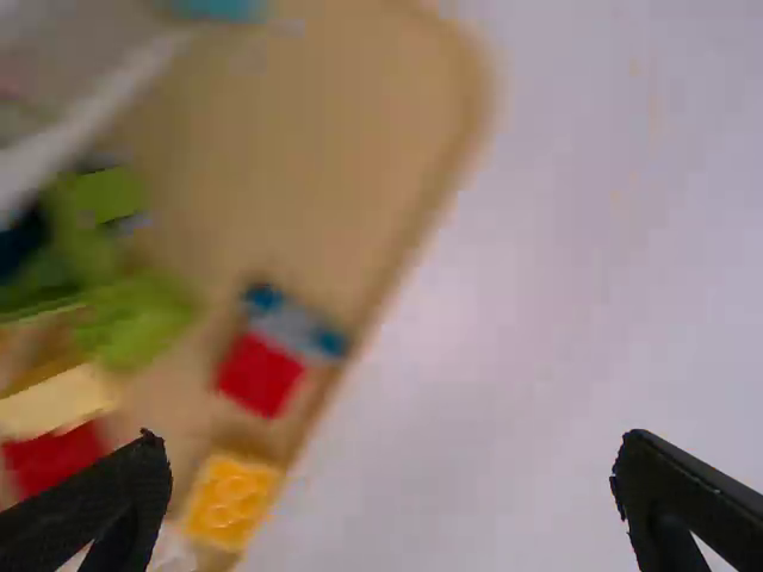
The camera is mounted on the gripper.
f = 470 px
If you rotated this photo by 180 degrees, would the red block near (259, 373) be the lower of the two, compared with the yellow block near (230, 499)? yes
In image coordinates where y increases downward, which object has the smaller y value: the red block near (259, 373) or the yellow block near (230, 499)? the red block
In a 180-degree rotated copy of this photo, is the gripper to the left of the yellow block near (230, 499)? yes
